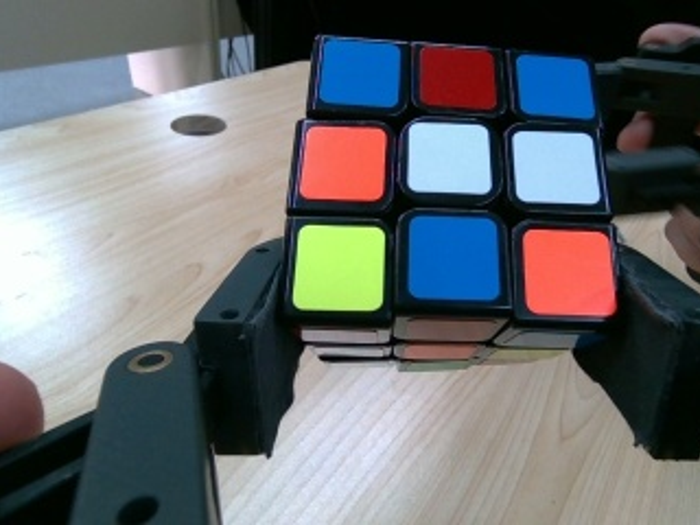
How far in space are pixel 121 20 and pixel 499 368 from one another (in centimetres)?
169.5

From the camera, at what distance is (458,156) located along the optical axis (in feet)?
0.26

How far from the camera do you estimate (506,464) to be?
8.09 inches

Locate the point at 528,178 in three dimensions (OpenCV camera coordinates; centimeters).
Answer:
(2.9, -1.4, 7.5)

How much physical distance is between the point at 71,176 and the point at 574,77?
1.232 feet

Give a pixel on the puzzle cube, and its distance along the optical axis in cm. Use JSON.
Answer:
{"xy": [453, 187], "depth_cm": 7.8}

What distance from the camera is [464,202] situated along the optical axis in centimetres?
7.7

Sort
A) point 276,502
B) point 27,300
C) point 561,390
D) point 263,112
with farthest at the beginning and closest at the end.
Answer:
1. point 263,112
2. point 27,300
3. point 561,390
4. point 276,502

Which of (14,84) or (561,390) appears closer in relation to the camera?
(561,390)

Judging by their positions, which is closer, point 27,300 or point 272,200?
point 27,300

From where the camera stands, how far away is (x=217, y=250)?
0.31m

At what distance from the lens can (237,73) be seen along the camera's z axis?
1.94m

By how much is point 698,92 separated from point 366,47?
0.584 ft

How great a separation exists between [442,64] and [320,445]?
6.76 inches

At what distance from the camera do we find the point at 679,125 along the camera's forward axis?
205 millimetres

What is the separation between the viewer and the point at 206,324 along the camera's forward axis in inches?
2.87

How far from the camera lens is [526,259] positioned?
74 millimetres

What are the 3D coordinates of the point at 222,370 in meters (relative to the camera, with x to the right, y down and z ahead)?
(-0.019, 0.017, 0.074)
